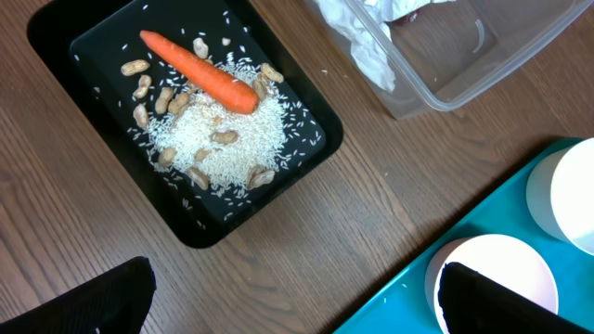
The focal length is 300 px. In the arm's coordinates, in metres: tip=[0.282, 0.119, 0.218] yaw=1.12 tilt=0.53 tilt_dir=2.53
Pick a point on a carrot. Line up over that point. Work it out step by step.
Carrot: pixel (229, 91)
Where the gripper would land: (277, 213)
Gap right in the image ≈ -0.047 m
Gap up in the image ≈ 0.118 m
Image right, in the arm's axes = (cos(yaw), sin(yaw)) = (cos(1.12), sin(1.12)) = (0.436, 0.900)
Image up, in the arm's axes = (-sin(yaw), cos(yaw)) = (-0.900, 0.436)
Move = gap right * image right + gap up * image up = -0.047 * (0.436, 0.900) + 0.118 * (-0.900, 0.436) = (-0.127, 0.009) m
Goal = tip + move = (0.282, 0.119) + (-0.127, 0.009) = (0.155, 0.128) m
Length of the move = sqrt((-0.127)^2 + 0.009^2) = 0.127 m
Lined up before moving (within 0.02 m)? 0.127 >= 0.02, so no
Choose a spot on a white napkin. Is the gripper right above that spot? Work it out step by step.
White napkin: pixel (369, 54)
Where the gripper would land: (277, 213)
Gap right in the image ≈ 0.095 m
Gap up in the image ≈ 0.168 m
Image right, in the arm's axes = (cos(yaw), sin(yaw)) = (cos(1.12), sin(1.12)) = (0.436, 0.900)
Image up, in the arm's axes = (-sin(yaw), cos(yaw)) = (-0.900, 0.436)
Move = gap right * image right + gap up * image up = 0.095 * (0.436, 0.900) + 0.168 * (-0.900, 0.436) = (-0.110, 0.159) m
Goal = tip + move = (0.282, 0.119) + (-0.110, 0.159) = (0.172, 0.278) m
Length of the move = sqrt((-0.110)^2 + 0.159^2) = 0.193 m
Lined up (within 0.02 m)? 0.193 >= 0.02, so no
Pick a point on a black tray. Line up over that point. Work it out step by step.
Black tray: pixel (54, 32)
Where the gripper would land: (277, 213)
Gap right in the image ≈ -0.223 m
Gap up in the image ≈ 0.180 m
Image right, in the arm's axes = (cos(yaw), sin(yaw)) = (cos(1.12), sin(1.12)) = (0.436, 0.900)
Image up, in the arm's axes = (-sin(yaw), cos(yaw)) = (-0.900, 0.436)
Move = gap right * image right + gap up * image up = -0.223 * (0.436, 0.900) + 0.180 * (-0.900, 0.436) = (-0.259, -0.122) m
Goal = tip + move = (0.282, 0.119) + (-0.259, -0.122) = (0.023, -0.003) m
Length of the move = sqrt((-0.259)^2 + (-0.122)^2) = 0.286 m
Lined up before moving (within 0.02 m)? 0.286 >= 0.02, so no
